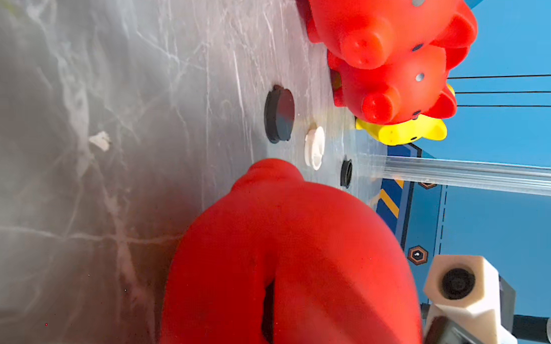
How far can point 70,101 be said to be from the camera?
0.098 meters

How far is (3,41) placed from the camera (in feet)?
0.267

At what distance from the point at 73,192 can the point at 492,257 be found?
88.5cm

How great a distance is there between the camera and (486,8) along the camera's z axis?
1.922 ft

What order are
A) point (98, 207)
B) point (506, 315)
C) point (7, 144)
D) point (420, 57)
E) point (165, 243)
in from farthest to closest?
1. point (420, 57)
2. point (506, 315)
3. point (165, 243)
4. point (98, 207)
5. point (7, 144)

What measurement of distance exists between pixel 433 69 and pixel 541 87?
1.694 feet

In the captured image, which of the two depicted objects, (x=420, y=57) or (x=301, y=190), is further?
(x=420, y=57)

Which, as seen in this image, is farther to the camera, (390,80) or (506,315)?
(390,80)

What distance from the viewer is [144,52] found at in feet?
0.404

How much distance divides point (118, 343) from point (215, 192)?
0.079m

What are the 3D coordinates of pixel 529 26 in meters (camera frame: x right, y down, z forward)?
(0.401, -0.213, 0.588)

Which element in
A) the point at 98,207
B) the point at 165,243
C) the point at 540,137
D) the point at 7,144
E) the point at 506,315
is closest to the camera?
the point at 7,144

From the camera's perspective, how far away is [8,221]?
0.083m

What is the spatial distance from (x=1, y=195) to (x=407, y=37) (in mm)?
220

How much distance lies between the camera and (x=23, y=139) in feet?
0.284

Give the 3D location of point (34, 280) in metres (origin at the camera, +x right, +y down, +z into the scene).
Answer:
(-0.069, 0.029, 0.090)

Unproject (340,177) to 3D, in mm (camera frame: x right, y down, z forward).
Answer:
(79, 8, 429)

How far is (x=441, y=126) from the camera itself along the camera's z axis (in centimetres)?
43.7

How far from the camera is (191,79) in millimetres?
149

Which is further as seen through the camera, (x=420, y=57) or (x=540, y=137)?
(x=540, y=137)

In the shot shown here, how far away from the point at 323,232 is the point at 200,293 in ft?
0.135

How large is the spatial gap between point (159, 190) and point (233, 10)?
9.5 centimetres

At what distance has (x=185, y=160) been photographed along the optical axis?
148 mm
